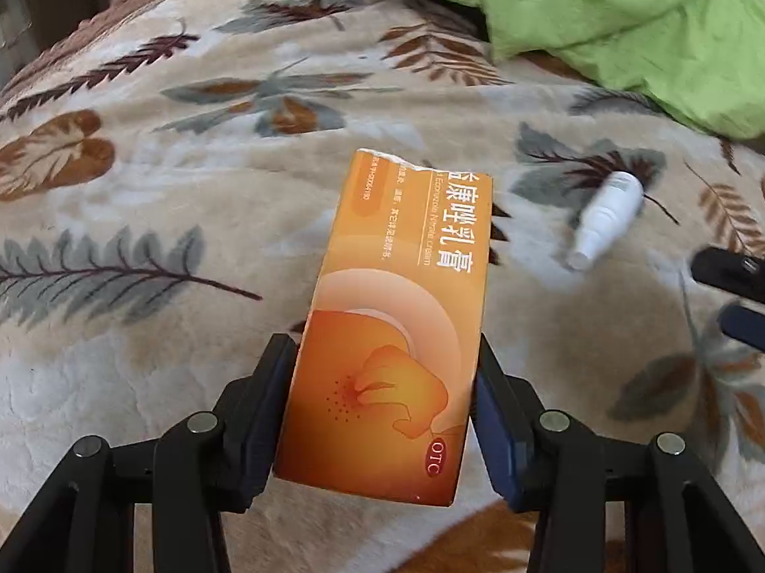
**In image coordinates, must the orange medicine box seen at 389,351 move up or down to reach the small white tube?**
up

**Hey, can you tell me whether the orange medicine box seen at 389,351 is closer to the camera or farther from it than the small white tube?**
closer

**Can you tell me if the orange medicine box seen at 389,351 is too wide for a gripper that opens to 3 cm? Yes or no?**
yes

**Direction check: does moving the small white tube to the orange medicine box seen at 389,351 mean going left or right in the image?**
left

